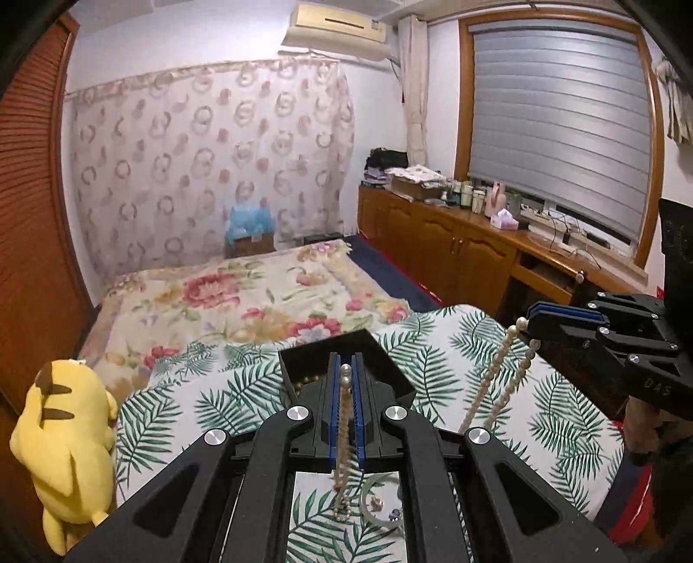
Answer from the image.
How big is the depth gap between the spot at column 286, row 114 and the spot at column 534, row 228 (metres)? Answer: 0.31 meters
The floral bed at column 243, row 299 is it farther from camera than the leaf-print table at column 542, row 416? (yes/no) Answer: yes
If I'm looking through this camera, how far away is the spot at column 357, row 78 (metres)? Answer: 1.72 meters
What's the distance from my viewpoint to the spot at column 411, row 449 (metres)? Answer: 0.06 meters
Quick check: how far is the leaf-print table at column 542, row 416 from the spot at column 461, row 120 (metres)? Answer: 2.06 meters
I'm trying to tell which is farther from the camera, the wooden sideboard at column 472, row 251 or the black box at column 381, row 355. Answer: the wooden sideboard
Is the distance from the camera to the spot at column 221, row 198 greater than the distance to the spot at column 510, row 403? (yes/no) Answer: yes
